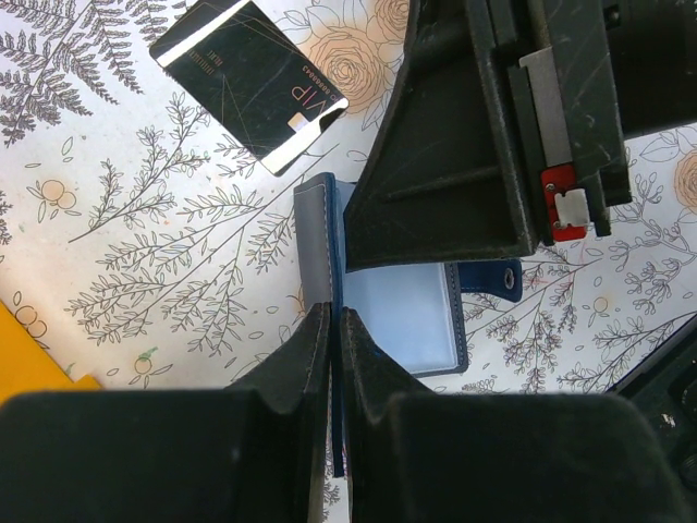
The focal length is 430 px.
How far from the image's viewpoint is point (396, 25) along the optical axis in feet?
0.714

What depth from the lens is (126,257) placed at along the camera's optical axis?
0.677ft

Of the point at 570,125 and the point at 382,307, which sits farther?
the point at 382,307

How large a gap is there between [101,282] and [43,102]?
3.45 inches

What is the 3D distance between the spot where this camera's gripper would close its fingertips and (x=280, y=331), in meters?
0.078

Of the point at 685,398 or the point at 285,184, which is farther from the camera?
the point at 685,398

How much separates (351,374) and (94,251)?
0.562 ft

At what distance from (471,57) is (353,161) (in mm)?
106

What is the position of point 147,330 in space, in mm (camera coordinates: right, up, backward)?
(-95, -32, -210)

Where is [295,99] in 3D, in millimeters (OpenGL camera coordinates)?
(-22, 83, -213)

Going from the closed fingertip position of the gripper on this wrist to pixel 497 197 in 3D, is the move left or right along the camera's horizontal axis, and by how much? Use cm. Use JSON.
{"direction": "right", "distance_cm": 4.8}

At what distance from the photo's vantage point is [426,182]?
0.136 m

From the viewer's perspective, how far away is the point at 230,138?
0.210m

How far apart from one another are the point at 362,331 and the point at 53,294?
168mm

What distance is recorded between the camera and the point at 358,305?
20.1 cm

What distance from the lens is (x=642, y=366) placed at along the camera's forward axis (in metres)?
0.252

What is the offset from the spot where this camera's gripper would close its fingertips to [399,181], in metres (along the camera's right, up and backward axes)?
(0.022, 0.046, 0.005)

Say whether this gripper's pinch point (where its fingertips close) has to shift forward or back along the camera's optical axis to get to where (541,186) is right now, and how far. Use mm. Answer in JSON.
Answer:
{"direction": "back", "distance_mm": 39}

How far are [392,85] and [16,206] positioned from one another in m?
0.191

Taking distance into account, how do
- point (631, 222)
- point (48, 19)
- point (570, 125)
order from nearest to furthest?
point (570, 125), point (48, 19), point (631, 222)

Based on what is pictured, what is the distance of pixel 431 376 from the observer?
9.14 inches

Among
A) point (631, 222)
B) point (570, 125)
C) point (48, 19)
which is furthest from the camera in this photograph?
point (631, 222)

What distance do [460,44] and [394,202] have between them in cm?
5.2

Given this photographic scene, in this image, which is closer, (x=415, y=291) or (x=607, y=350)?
(x=415, y=291)

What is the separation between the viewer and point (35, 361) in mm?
198

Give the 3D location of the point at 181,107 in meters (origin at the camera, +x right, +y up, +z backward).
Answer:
(-0.077, 0.076, -0.205)

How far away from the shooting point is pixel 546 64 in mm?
102
